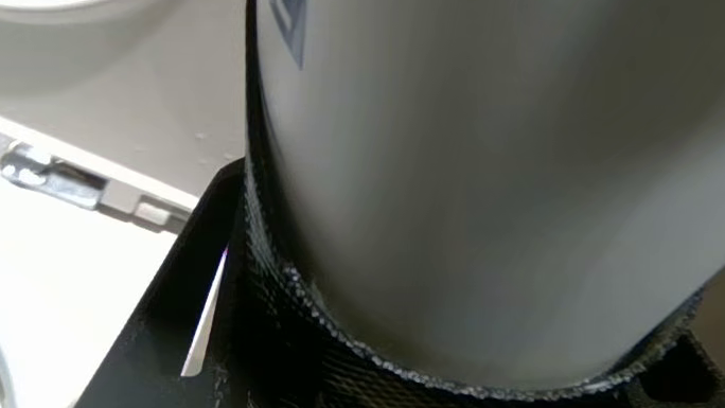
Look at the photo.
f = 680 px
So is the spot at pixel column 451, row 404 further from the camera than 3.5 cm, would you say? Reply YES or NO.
YES

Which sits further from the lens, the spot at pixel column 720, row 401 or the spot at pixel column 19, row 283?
the spot at pixel column 19, row 283

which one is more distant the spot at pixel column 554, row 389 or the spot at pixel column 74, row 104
the spot at pixel column 74, row 104

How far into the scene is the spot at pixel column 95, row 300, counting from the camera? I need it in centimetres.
38.0 cm

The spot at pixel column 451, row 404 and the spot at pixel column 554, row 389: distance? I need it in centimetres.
1.2 cm

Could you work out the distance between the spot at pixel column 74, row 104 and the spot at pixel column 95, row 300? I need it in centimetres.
11.3 cm

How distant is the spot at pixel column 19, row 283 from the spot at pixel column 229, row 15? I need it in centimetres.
19.1 cm

